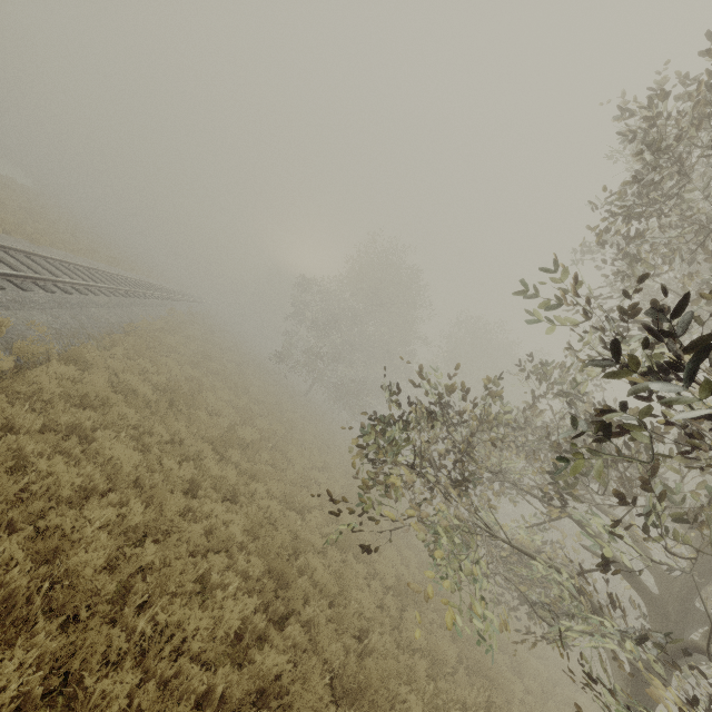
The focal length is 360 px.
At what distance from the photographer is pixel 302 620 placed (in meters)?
6.29

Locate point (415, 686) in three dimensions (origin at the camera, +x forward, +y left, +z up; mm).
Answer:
(6348, -1061, -5901)

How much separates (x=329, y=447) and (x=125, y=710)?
59.2 ft

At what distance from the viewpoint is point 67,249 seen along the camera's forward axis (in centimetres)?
1927

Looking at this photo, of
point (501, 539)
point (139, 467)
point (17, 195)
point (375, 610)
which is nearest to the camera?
point (501, 539)

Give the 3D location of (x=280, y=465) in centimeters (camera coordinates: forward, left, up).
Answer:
(1223, 258, -377)

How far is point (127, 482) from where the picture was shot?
20.1 feet

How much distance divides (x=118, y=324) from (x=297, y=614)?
12449mm

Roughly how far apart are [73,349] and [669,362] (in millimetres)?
10479

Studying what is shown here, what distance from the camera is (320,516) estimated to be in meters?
10.9

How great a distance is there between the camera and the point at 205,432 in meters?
10.5

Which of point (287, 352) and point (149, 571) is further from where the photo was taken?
point (287, 352)

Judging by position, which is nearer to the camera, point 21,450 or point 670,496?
point 670,496

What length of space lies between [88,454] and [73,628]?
3.45 metres

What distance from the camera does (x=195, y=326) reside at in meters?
26.5

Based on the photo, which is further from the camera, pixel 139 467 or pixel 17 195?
pixel 17 195

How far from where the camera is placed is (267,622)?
596cm

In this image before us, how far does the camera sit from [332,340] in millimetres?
30250

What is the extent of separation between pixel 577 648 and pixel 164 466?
77.0ft

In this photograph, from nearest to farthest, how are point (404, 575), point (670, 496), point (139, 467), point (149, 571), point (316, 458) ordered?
1. point (670, 496)
2. point (149, 571)
3. point (139, 467)
4. point (404, 575)
5. point (316, 458)

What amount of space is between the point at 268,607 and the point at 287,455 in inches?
298

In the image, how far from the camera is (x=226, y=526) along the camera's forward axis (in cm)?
711
